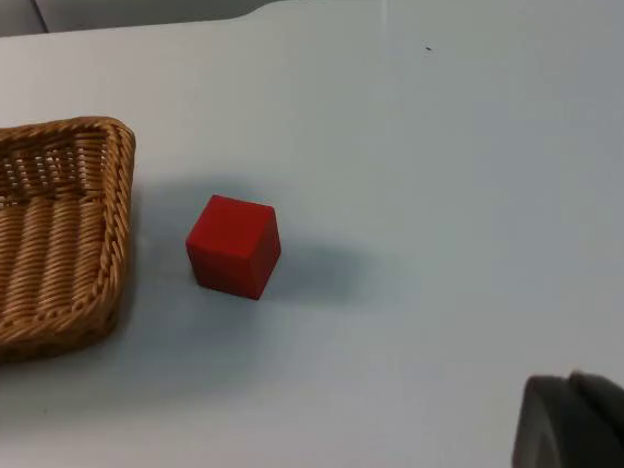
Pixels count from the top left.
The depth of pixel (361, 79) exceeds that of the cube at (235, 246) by 201mm.
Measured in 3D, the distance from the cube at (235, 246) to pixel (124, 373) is 115mm.
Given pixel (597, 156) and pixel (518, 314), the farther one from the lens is pixel (597, 156).
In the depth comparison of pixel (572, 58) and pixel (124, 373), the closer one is pixel (124, 373).
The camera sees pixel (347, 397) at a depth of 429mm.
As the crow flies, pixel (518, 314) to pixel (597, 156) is 182mm.
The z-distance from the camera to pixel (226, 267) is 467mm.
